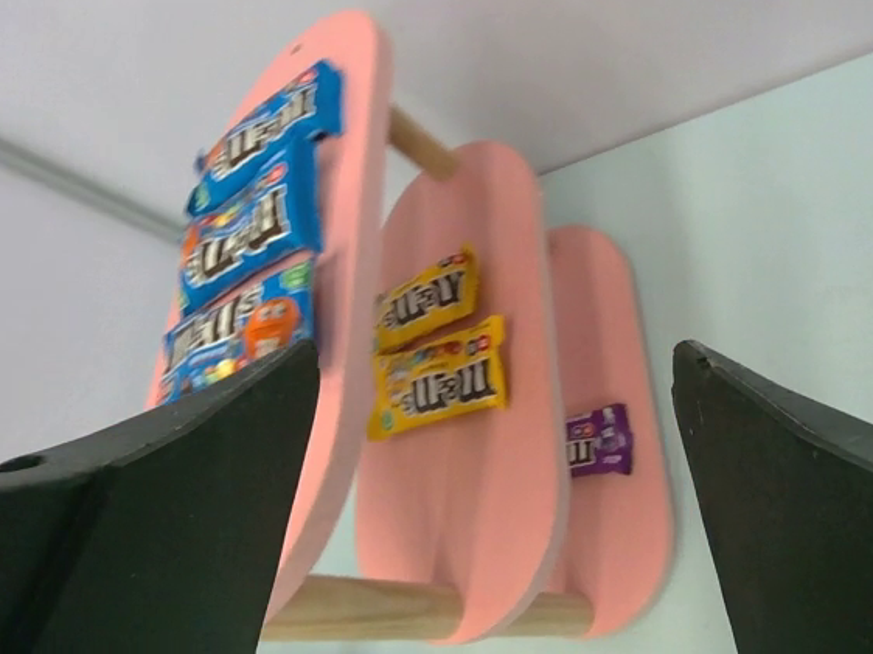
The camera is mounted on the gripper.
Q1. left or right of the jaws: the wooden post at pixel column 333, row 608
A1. left

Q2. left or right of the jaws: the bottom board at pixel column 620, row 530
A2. right

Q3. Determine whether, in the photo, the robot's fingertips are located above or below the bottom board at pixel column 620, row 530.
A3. above

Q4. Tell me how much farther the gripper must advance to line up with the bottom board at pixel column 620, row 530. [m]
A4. 0.074 m

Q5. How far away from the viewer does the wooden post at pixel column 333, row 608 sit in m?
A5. 0.297 m

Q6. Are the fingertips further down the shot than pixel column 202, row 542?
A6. no

